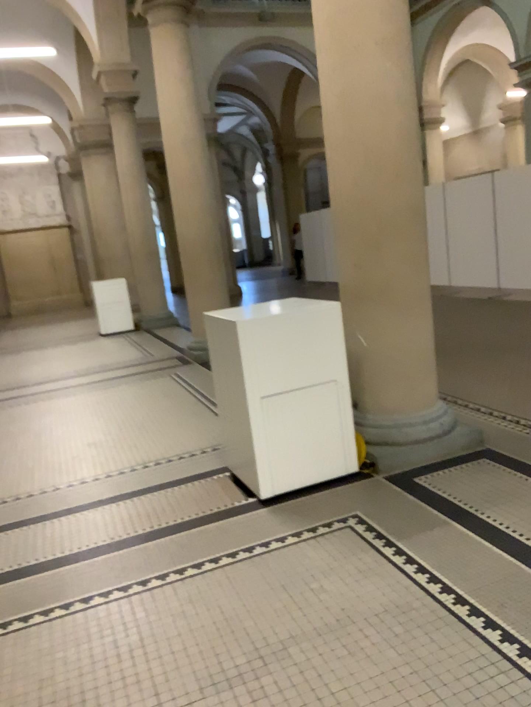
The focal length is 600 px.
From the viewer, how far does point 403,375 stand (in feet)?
11.3

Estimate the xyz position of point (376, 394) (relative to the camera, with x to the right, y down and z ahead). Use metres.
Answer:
(0.64, 0.26, 3.50)

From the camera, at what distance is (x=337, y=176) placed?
3293mm

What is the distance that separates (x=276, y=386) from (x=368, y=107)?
61.4 inches

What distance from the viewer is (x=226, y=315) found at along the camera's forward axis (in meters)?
3.11

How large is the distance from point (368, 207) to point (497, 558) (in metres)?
1.88

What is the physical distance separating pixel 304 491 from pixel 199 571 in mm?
861

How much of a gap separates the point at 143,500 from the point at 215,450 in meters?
0.77

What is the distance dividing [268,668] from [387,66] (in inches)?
113

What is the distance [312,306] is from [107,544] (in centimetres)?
159

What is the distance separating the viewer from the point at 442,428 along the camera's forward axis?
3.51 metres

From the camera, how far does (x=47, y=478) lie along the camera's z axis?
3.94m

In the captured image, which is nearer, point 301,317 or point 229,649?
point 229,649

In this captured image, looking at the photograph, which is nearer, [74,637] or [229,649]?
[229,649]

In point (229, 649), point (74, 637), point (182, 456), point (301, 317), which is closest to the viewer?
point (229, 649)

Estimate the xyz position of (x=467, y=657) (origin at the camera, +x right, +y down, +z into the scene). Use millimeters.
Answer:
(635, 968, 1883)

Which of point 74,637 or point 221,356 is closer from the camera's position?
point 74,637

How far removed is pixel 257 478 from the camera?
125 inches

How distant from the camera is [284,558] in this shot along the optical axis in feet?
8.47

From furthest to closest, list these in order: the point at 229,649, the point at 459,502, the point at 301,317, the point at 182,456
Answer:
1. the point at 182,456
2. the point at 301,317
3. the point at 459,502
4. the point at 229,649

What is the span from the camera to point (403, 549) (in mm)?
2521

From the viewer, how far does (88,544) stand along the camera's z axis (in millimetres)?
2947

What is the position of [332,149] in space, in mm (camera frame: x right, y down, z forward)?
(359, -1113, 3273)
